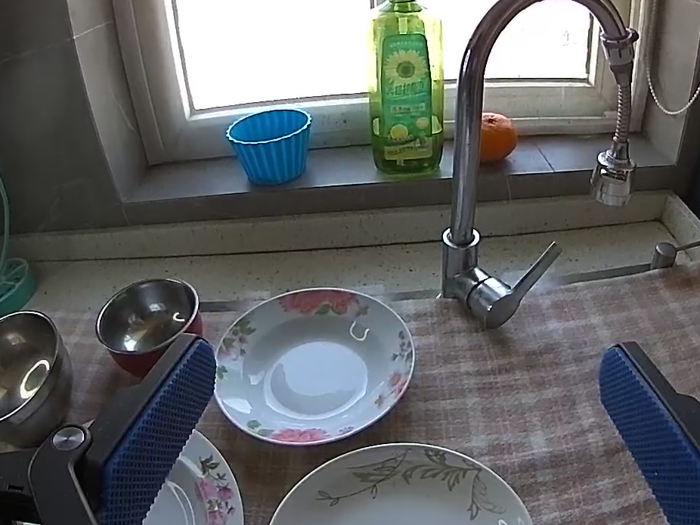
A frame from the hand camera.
**Which direction, right or left, gets the blue cup seen at x=271, y=147 over to the checked cloth seen at x=554, y=396?**
right

**The blue cup seen at x=271, y=147 stays where it is. Does the tap seen at x=466, y=165 need to be moved left or right to reach it?**
left

**With respect to the camera, is the checked cloth seen at x=554, y=396 moved farther or closer when it's brought to the blue cup seen at x=271, y=147?**
farther

**To bring the checked cloth seen at x=554, y=396 over to the tap seen at x=466, y=165, does the robot need to move it down or up in the image?**
up

**Would the blue cup seen at x=271, y=147 turn out too wide for fingers spreading to 70mm? (yes/no)**
yes

